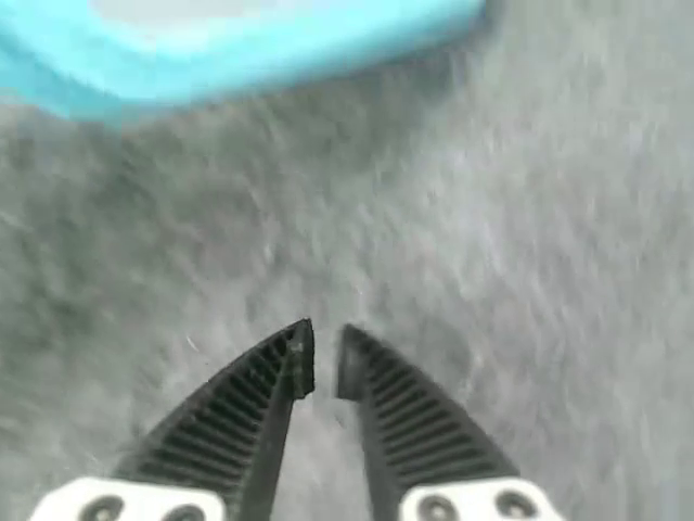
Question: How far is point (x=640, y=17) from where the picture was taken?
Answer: 0.229 m.

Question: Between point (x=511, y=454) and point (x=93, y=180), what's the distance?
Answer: 0.208 m.

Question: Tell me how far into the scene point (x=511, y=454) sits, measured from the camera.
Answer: 0.217 m.

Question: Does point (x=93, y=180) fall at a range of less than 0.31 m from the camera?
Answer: Yes.

